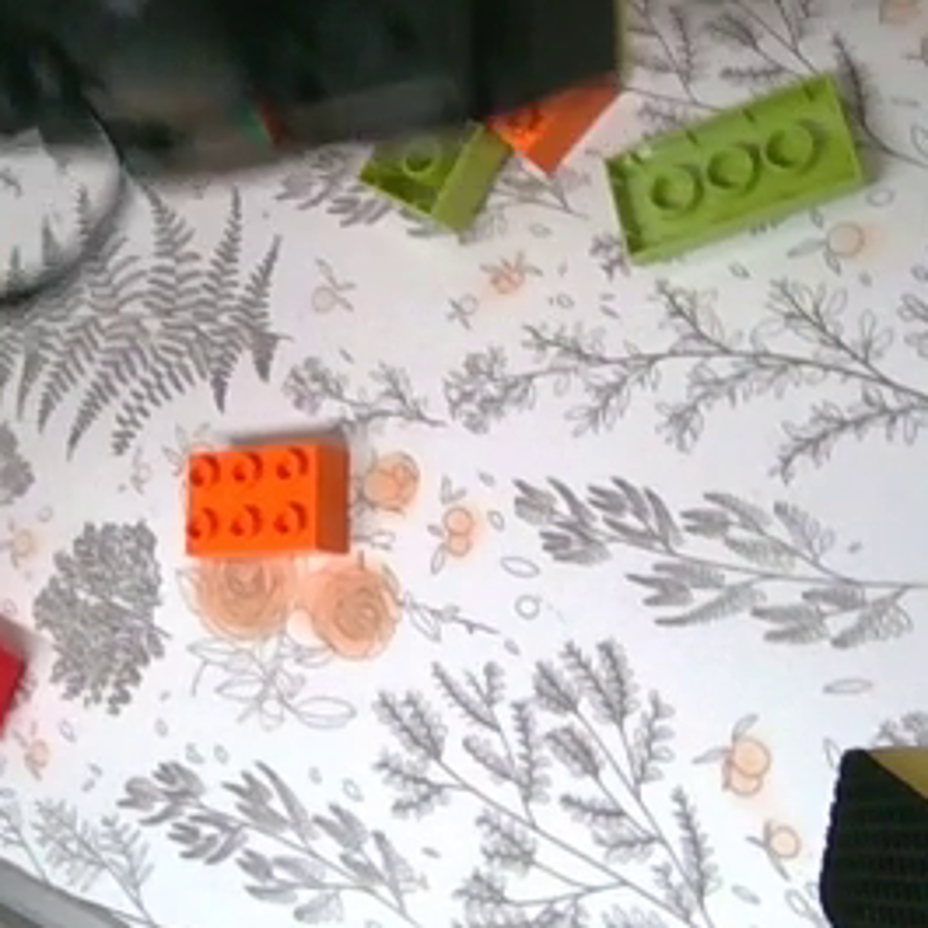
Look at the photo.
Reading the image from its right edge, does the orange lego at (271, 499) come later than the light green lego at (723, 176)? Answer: yes
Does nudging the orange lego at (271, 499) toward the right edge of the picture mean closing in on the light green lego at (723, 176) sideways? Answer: yes
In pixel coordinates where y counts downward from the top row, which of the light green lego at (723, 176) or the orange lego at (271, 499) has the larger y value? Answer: the orange lego
